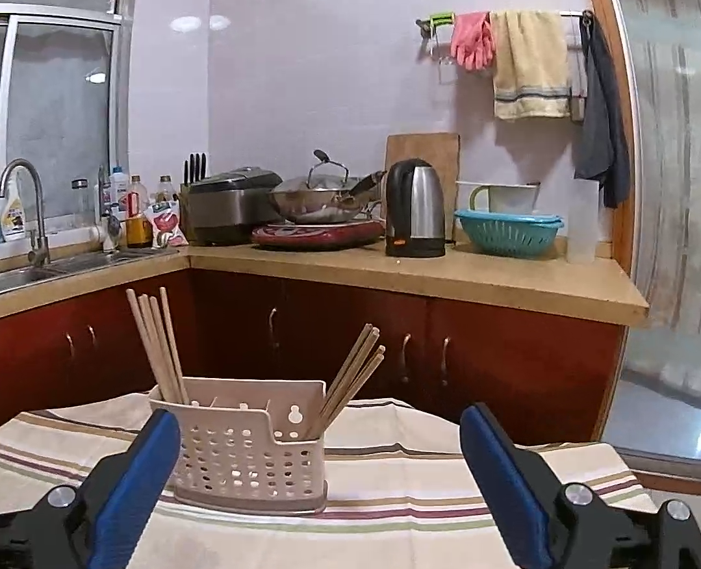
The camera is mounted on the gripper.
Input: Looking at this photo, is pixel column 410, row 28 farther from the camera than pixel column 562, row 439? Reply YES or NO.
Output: YES
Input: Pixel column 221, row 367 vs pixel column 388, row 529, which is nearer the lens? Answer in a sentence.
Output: It's pixel column 388, row 529.
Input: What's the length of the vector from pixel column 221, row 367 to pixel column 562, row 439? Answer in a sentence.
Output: I get 93.6 cm.
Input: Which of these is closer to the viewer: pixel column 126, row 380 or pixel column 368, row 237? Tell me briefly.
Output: Closer: pixel column 126, row 380
